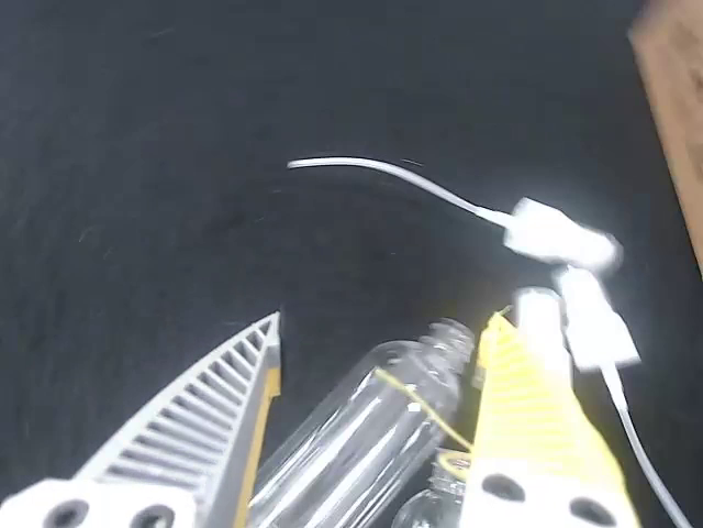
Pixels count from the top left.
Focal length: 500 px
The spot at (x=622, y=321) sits 22.1cm from the camera.
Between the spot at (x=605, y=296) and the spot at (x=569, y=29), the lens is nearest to the spot at (x=605, y=296).
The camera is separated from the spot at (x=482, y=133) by 25.7cm.
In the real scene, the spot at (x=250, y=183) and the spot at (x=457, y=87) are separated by 12.1cm, point to point.
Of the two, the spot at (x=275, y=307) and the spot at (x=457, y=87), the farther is the spot at (x=457, y=87).
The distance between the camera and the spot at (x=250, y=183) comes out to 25.3cm.
